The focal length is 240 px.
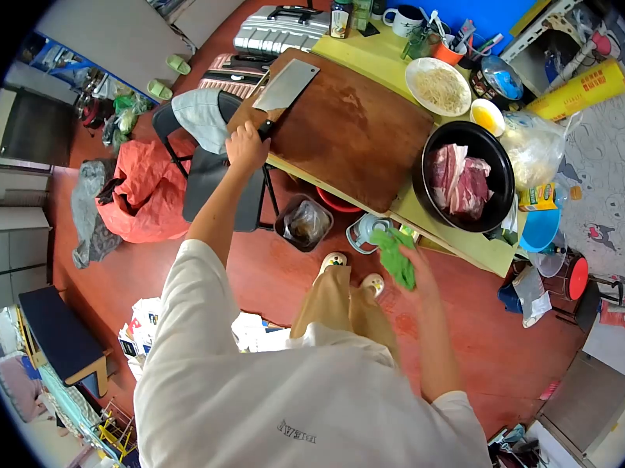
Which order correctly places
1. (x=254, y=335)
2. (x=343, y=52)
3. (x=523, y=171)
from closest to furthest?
(x=523, y=171)
(x=343, y=52)
(x=254, y=335)

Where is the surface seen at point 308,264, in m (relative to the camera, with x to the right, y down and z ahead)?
(-0.021, 0.173, 1.357)

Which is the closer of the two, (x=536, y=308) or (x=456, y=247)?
(x=456, y=247)

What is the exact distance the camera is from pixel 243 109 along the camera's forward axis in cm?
53.9

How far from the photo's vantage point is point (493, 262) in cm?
54.3

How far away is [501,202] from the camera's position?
41.4 cm

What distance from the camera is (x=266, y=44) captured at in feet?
2.32

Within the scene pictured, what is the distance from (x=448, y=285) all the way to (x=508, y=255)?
3.104 ft

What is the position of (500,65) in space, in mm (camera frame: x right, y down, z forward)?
(565, -537, 427)

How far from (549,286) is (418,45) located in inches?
63.74

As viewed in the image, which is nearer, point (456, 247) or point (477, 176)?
point (477, 176)

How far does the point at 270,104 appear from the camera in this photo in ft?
1.71

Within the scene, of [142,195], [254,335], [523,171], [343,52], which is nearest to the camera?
[523,171]

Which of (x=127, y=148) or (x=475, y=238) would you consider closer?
(x=475, y=238)

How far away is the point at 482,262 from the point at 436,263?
0.86 m

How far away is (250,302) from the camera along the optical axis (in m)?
1.40

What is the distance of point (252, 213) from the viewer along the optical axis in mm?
949

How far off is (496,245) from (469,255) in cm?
9.1

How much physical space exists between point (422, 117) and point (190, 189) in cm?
96.4

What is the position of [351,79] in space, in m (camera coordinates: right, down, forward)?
(0.091, -0.396, 0.515)

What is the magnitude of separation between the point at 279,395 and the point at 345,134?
1.682 feet

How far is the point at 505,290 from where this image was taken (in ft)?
3.92

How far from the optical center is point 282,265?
4.495ft
